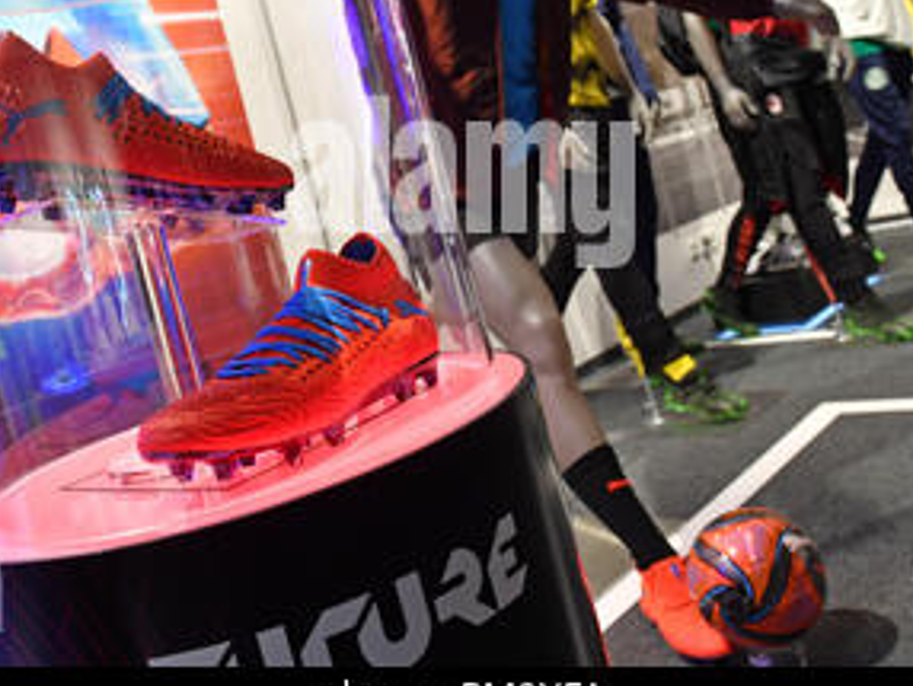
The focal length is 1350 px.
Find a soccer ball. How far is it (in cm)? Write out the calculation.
Position in the image: (758, 579)
Opposite edges: (710, 524), (806, 630)
Span in pixels = √((806 − 710)² + (630 − 524)²) = 143 px
Actual span ≈ 22.3 cm
Depth = focal length × actual span / span in pixels = 1350 × 22.3 / 143 = 210.5 cm
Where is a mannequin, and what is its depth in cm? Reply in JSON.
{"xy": [499, 62], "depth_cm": 210.3}
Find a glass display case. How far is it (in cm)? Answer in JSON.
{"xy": [183, 244], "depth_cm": 137.7}
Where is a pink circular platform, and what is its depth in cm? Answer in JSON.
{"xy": [170, 508], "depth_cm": 118.2}
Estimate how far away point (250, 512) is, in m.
1.127
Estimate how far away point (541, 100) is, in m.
2.185
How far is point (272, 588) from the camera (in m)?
1.128
